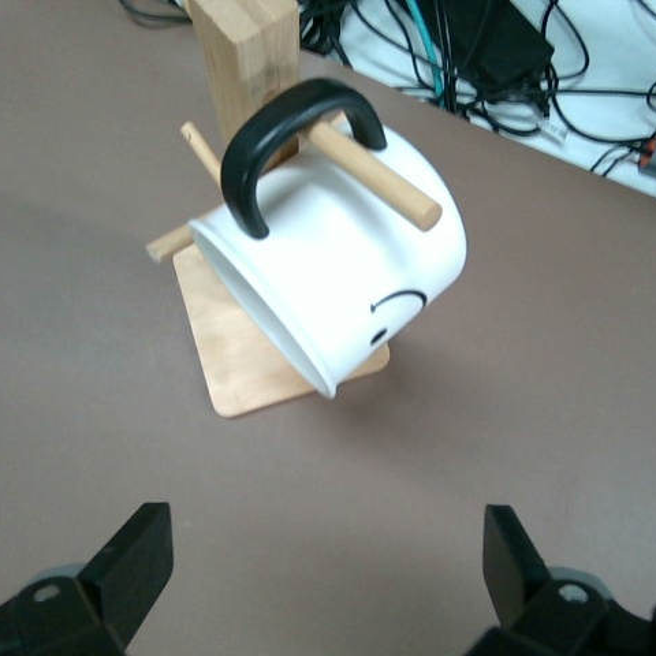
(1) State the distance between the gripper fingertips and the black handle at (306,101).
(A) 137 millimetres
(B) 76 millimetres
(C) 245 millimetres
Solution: A
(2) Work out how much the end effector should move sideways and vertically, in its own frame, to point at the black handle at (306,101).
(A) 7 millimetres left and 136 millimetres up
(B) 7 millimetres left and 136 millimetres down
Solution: A
